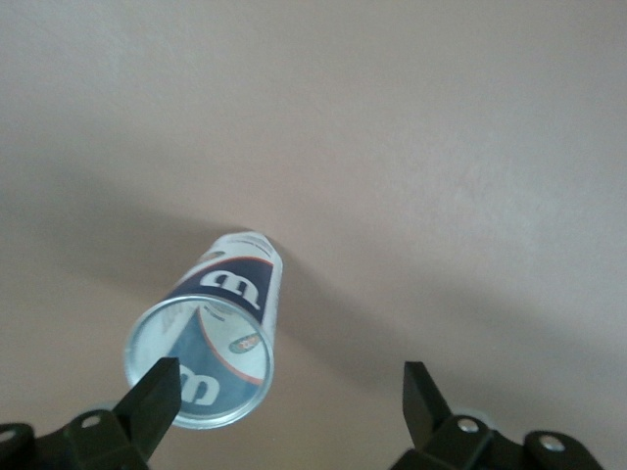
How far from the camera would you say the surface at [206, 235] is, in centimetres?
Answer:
38.9 cm
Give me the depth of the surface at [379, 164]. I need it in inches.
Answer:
15.2 in
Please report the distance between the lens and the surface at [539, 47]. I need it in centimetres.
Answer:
37.4 cm
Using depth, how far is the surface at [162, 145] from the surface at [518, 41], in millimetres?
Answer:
366 mm
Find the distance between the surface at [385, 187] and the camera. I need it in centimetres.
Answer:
39.2 cm
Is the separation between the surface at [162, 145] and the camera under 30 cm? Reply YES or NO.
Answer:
NO
